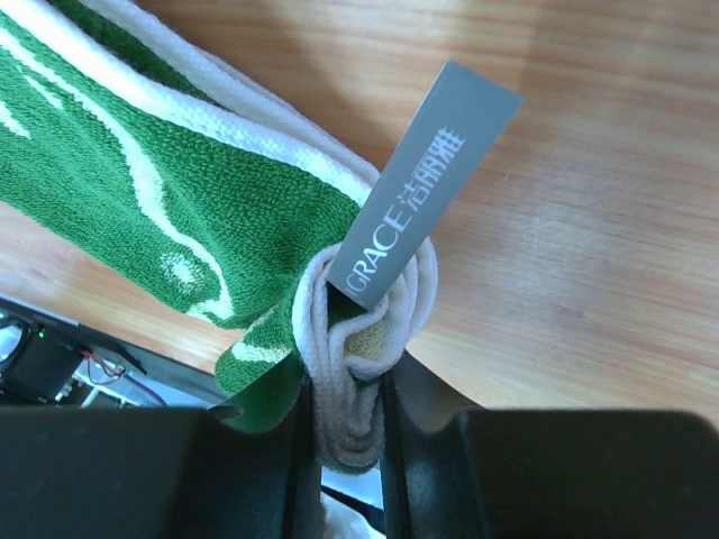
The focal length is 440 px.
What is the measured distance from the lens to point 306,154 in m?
0.10

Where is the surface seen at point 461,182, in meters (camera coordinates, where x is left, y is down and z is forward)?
(-0.020, -0.016, 0.080)

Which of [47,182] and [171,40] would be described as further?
[47,182]

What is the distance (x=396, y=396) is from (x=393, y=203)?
37 millimetres

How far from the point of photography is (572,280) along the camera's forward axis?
117 mm

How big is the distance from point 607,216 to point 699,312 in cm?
4.1

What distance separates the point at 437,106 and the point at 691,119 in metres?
0.04

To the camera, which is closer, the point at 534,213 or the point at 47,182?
the point at 534,213

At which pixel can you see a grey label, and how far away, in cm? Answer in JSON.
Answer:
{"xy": [421, 180], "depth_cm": 8.2}

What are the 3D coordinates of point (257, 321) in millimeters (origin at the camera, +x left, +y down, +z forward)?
(36, 20, 164)

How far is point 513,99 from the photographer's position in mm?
69

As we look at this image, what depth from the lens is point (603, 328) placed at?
129 mm

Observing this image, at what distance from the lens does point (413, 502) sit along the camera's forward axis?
2.37 inches

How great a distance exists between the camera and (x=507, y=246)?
0.381 feet

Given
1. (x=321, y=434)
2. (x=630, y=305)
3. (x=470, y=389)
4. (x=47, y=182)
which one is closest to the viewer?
(x=321, y=434)

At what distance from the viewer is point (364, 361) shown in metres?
0.10

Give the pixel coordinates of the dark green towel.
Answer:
[169,191]

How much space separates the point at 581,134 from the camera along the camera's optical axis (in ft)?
0.27

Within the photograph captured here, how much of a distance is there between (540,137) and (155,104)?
81mm
